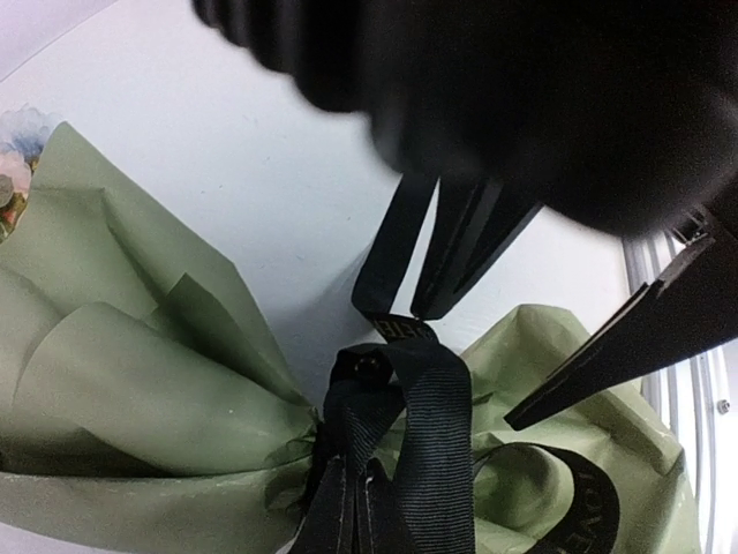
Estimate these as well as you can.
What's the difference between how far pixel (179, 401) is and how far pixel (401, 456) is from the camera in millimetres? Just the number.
24
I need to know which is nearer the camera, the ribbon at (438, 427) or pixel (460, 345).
ribbon at (438, 427)
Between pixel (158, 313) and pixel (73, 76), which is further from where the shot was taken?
pixel (73, 76)
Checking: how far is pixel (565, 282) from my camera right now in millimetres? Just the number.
249
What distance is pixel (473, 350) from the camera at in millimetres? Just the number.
156
